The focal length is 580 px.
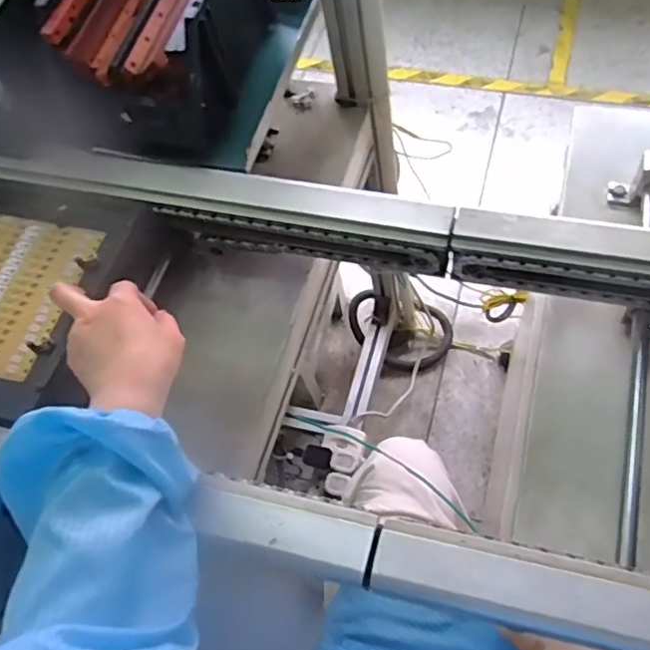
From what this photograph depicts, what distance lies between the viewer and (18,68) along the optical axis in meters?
0.594

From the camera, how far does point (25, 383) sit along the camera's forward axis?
0.517 metres

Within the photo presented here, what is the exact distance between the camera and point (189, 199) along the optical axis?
587 millimetres

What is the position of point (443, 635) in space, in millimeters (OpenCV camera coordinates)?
(115, 297, 525)

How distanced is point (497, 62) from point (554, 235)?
4.886ft

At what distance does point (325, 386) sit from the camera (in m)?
1.293

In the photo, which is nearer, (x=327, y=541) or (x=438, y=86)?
(x=327, y=541)

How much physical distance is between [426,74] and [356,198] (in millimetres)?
1354

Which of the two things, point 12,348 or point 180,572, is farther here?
point 12,348

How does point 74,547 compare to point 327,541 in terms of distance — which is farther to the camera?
point 327,541

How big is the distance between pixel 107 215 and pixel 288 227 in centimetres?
17.4

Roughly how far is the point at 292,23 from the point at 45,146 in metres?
0.307

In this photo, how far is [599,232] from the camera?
0.485 m

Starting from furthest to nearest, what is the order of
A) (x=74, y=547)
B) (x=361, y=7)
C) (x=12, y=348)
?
(x=361, y=7) > (x=12, y=348) > (x=74, y=547)

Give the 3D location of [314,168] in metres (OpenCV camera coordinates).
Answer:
(-0.007, -0.186, 0.728)

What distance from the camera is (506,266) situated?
0.506 m

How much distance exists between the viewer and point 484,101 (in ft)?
5.511

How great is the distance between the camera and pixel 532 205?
141.1 centimetres

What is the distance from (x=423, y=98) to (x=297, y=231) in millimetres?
1324

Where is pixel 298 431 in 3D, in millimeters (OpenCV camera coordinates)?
(-42, 201, 1082)

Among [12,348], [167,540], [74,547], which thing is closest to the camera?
[74,547]

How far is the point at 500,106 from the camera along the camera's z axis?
5.450ft

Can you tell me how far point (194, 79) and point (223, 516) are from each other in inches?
15.47
